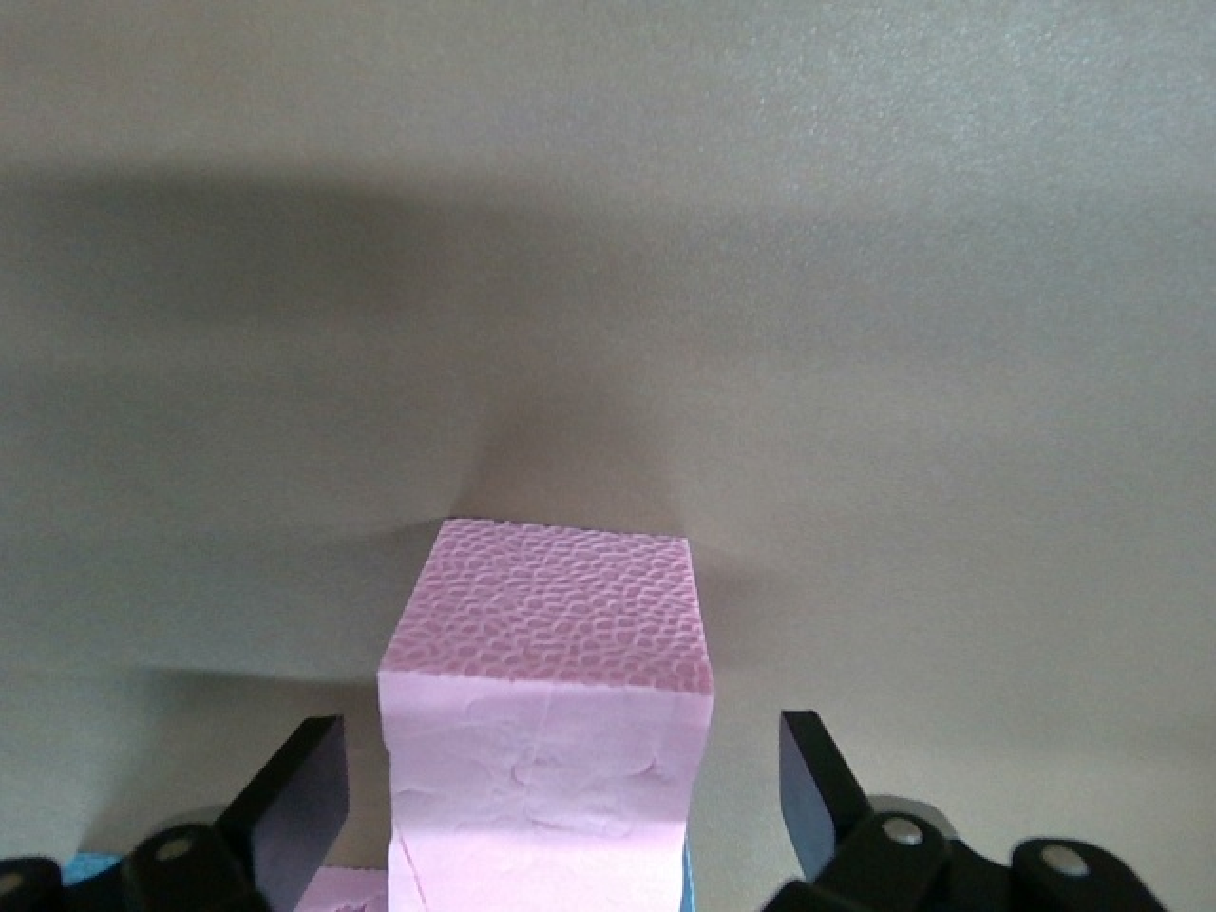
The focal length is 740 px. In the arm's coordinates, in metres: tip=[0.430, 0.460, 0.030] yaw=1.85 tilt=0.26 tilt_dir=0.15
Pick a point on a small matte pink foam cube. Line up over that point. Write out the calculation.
Small matte pink foam cube: at (548, 730)
Spot straight below the gripper: (564, 726)
Offset right in the picture ~ 0.000 m
Offset up in the picture ~ 0.024 m
Picture right, in the arm's axes = (cos(yaw), sin(yaw)) = (cos(1.85), sin(1.85)) = (-0.276, 0.961)
Picture up, in the arm's axes = (-sin(yaw), cos(yaw)) = (-0.961, -0.276)
Move = offset right * picture right + offset up * picture up = 0.000 * (-0.276, 0.961) + 0.024 * (-0.961, -0.276) = (-0.023, -0.007) m
Target = tip + move = (0.430, 0.460) + (-0.023, -0.007) = (0.407, 0.453) m
Length of the move = sqrt((-0.023)**2 + (-0.007)**2) = 0.024 m
Already lined up (within 0.02 m)? 0.024 >= 0.02, so no
